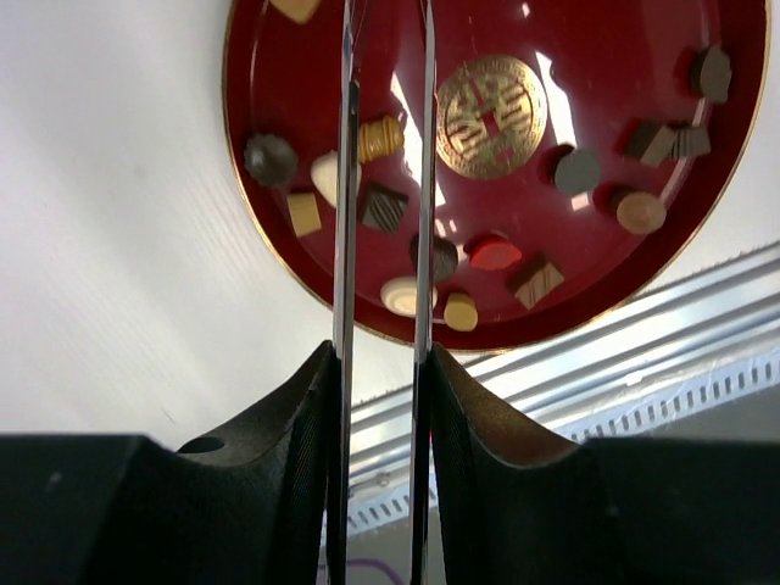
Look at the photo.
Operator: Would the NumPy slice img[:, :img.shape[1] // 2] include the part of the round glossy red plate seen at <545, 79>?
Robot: no
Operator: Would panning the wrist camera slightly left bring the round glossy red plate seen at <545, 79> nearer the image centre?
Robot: no
